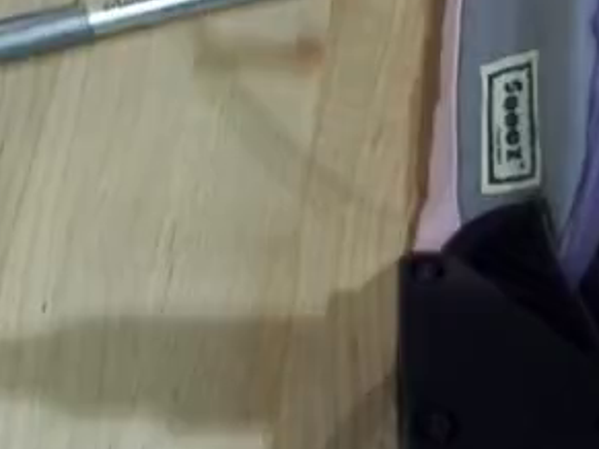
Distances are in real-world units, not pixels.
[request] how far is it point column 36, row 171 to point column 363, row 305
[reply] 11.9 cm.
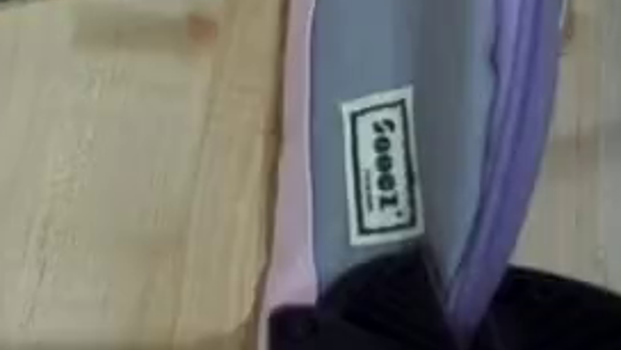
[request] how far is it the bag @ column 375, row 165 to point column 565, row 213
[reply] 11.1 cm.
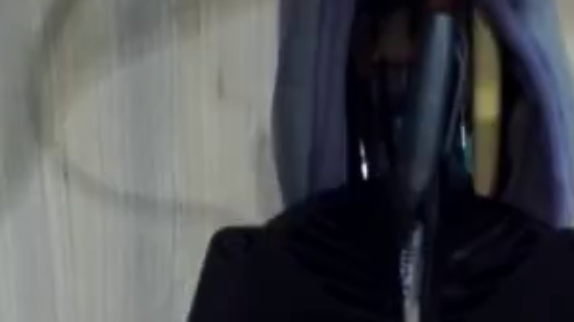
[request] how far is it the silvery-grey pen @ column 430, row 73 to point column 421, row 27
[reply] 1.4 cm.
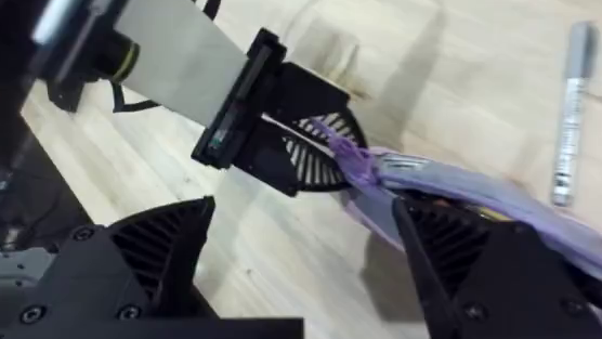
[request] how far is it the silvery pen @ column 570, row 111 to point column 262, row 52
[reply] 23.8 cm.
